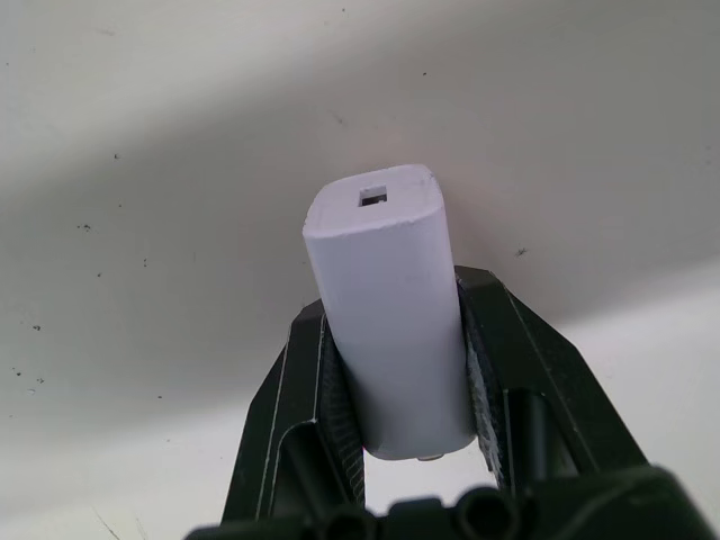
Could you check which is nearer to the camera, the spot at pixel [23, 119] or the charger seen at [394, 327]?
The charger seen at [394, 327]
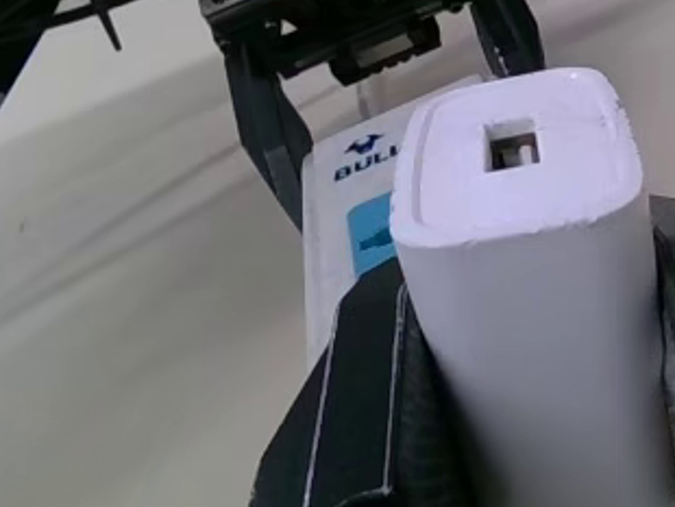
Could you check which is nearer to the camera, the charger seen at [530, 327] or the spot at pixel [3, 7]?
The charger seen at [530, 327]
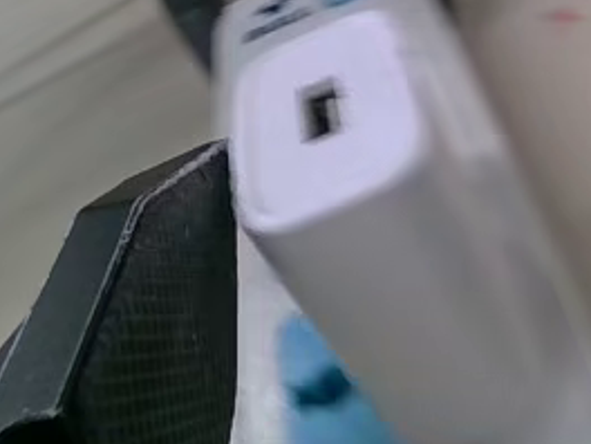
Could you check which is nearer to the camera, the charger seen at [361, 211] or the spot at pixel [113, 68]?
The charger seen at [361, 211]
